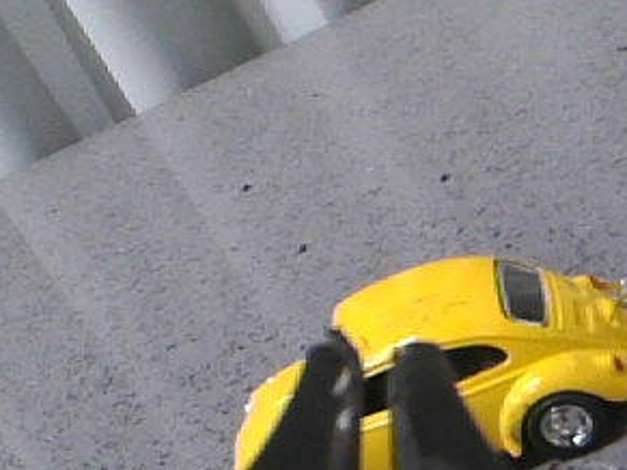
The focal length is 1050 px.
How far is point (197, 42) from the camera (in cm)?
69.3
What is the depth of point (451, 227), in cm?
35.8
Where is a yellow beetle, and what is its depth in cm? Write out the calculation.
Location: (548, 348)
Endpoints: (473, 258), (517, 455)
Size in the image = sqrt((517 - 473)^2 + (455 - 258)^2) = 202 px
Real size: about 4.6 cm
Distance from the camera = focal length * real size / size in the image = 1050 * 4.6 / 202 = 23.9 cm
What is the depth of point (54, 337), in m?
0.436
